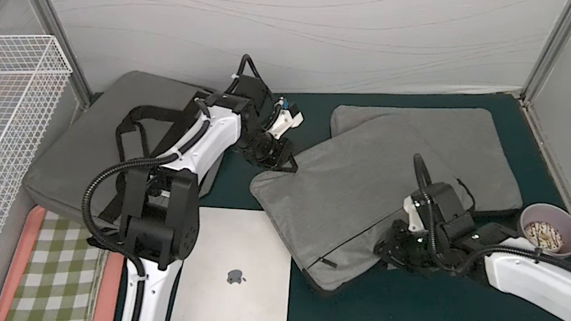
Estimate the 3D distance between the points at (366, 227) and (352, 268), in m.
0.086
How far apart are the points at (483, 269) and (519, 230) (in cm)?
36.6
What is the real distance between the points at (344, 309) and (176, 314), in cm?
31.2
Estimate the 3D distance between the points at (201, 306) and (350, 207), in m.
0.348
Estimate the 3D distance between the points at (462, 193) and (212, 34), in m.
0.669
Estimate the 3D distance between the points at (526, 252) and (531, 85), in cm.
77.4
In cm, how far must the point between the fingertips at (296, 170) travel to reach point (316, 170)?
4.4
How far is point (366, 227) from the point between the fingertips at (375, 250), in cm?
4.5
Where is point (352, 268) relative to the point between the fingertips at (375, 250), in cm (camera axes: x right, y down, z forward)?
-4.8, 2.6, -3.1
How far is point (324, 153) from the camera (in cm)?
102.5
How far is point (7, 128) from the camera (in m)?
0.644
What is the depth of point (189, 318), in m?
0.857
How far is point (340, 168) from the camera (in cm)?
101.3
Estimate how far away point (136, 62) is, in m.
1.165
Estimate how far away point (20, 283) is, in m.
0.904
